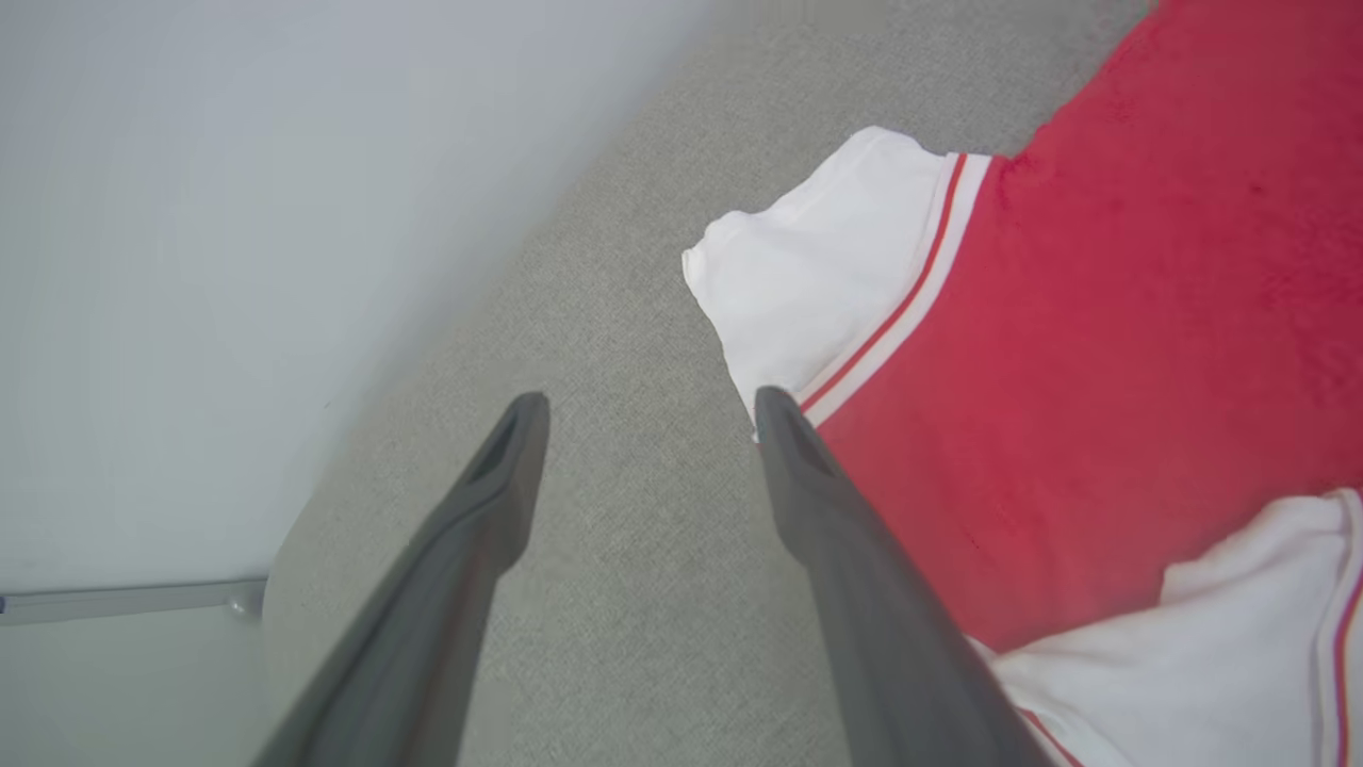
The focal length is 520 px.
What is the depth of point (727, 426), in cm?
26.4
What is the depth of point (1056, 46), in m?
0.255
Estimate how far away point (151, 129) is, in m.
0.310
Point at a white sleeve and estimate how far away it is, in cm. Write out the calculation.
Pixel: (787, 278)
Edge pixels: (718, 334), (943, 195)
Size in the image = sqrt((943 - 718)^2 + (334 - 195)^2) = 264 px
True size ≈ 12.9 cm
Distance = focal length * true size / size in the image = 520 * 12.9 / 264 = 25.4 cm
